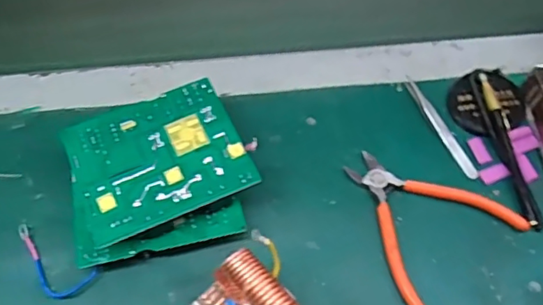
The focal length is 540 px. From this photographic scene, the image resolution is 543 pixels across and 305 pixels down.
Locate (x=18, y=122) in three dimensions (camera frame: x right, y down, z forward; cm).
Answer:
(-23.6, -2.8, 50.2)

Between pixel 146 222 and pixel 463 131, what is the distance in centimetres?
29.3

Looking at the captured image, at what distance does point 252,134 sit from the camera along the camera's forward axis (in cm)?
49.7

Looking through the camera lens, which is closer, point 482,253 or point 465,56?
point 482,253

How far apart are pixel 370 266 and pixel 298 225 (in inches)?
2.67

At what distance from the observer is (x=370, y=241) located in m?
0.442

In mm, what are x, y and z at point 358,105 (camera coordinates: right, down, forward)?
(82, -44, 509)

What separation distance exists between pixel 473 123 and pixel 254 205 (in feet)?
0.705

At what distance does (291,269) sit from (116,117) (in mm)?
193

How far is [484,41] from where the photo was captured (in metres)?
0.543

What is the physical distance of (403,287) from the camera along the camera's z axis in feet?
1.373

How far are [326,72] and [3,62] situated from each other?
480 millimetres

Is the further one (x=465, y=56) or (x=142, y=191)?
(x=465, y=56)

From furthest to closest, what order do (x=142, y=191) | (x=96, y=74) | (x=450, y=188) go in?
(x=96, y=74) > (x=450, y=188) > (x=142, y=191)

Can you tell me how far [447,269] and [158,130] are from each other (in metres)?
0.261

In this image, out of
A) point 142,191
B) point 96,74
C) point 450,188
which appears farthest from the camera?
point 96,74

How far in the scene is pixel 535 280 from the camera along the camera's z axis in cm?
42.8

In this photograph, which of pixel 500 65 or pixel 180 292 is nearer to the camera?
pixel 180 292

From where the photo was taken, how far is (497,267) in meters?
0.435

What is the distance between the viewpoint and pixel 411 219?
0.448 meters

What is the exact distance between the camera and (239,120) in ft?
1.648

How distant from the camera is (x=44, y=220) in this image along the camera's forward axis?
1.479 ft

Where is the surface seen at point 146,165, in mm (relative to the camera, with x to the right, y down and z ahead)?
(-100, 10, 429)
